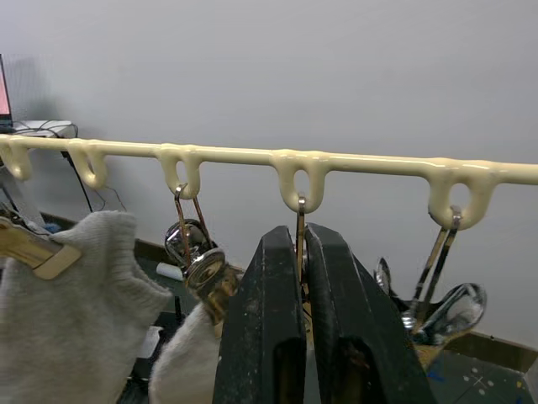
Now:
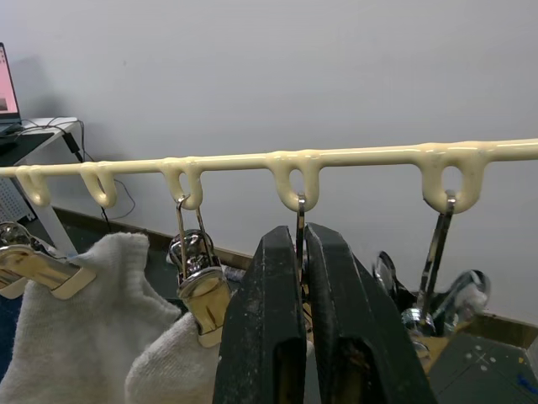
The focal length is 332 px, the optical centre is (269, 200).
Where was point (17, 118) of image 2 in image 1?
[8, 119]
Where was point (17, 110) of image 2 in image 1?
[9, 112]
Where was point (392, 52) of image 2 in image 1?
[396, 66]
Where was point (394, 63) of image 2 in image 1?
[397, 77]
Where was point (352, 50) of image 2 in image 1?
[355, 62]
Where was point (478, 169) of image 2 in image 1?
moved
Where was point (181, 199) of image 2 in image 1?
moved
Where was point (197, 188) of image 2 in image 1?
moved
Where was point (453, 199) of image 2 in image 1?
moved
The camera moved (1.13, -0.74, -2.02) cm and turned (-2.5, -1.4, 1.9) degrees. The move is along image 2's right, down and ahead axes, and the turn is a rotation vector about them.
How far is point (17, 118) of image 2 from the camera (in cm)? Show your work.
Match in image 1: (8, 119)
Lens distortion: small
Without the rotation = (8, 119) rotated by (2.5, 1.4, -1.9) degrees = (15, 114)
Shift in y = 114 - 118 = -4 px, too small to triangulate
Depth by eye ≈ 106.5 cm
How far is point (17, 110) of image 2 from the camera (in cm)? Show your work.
Match in image 1: (9, 112)
Lens distortion: small
Without the rotation = (9, 112) rotated by (2.5, 1.4, -1.9) degrees = (16, 107)
Shift in y = 107 - 110 = -3 px, too small to triangulate
Depth by eye ≈ 105.8 cm
